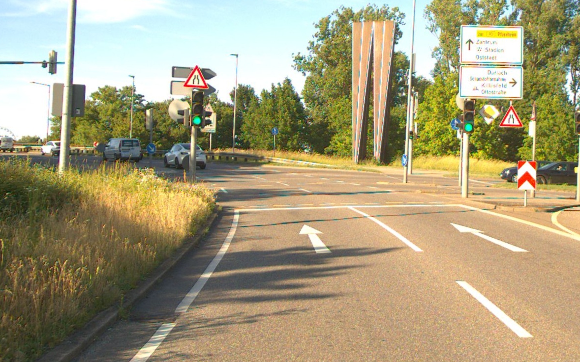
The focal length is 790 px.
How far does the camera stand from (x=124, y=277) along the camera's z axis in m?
8.95

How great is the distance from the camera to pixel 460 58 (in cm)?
2729

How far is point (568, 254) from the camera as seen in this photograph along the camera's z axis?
40.7 feet

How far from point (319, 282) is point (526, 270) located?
9.93 ft

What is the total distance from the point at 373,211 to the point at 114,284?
1288 cm

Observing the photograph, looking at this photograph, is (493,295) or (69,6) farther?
(69,6)

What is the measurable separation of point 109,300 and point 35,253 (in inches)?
37.4

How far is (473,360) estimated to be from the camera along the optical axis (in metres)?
6.01

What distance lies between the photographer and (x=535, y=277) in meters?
10.1

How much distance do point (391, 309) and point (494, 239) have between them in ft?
22.7

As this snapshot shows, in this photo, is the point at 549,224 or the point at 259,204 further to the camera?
the point at 259,204

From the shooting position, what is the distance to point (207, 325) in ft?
24.2

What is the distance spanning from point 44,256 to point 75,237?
4.02 feet

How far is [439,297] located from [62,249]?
13.2ft

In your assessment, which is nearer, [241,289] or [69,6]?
[241,289]

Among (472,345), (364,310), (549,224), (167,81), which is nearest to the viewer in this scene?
(472,345)

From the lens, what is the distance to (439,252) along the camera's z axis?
1250cm

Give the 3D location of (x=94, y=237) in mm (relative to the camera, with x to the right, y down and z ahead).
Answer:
(-2503, 691, 10463)

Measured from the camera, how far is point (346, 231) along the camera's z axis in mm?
16149

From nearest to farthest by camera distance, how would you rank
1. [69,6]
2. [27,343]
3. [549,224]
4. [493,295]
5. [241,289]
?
[27,343] → [493,295] → [241,289] → [69,6] → [549,224]

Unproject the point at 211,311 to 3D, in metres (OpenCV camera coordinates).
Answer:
(-0.78, 1.23, 8.02)

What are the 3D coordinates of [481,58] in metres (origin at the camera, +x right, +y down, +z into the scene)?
(6.76, -4.14, 27.56)

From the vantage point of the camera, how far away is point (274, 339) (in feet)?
22.3
